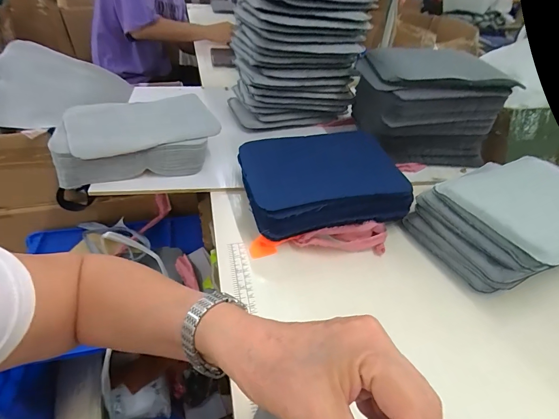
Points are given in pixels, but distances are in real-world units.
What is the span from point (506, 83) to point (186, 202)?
76.7cm

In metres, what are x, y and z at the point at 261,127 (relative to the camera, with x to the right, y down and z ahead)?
(-0.039, -0.175, 0.694)

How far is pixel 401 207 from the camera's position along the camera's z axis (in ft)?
1.53

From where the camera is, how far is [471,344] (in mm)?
380

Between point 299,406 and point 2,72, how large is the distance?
1.04m

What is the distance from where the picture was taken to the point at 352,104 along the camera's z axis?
2.286 feet

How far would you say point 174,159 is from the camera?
53.1 cm

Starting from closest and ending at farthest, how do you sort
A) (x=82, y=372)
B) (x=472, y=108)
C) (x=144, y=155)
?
1. (x=144, y=155)
2. (x=472, y=108)
3. (x=82, y=372)

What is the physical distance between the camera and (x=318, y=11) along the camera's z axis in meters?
0.56

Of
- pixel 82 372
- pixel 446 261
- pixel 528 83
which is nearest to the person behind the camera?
pixel 446 261

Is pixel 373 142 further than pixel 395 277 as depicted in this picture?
Yes

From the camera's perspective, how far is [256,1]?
56.6cm

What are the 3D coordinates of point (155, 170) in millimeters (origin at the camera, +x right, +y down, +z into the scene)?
(-204, -65, 537)

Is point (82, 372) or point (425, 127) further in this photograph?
point (82, 372)

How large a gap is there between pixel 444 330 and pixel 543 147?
1.601 feet

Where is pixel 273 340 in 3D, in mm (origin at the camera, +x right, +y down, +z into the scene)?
(-3, 70, 174)

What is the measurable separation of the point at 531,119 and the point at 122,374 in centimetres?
114.5

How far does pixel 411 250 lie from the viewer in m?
0.47

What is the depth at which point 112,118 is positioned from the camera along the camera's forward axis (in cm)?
54.2

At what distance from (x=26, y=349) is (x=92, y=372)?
0.73 meters

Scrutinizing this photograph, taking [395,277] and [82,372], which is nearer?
[395,277]

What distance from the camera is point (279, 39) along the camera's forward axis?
573mm

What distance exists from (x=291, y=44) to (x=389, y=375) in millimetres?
577
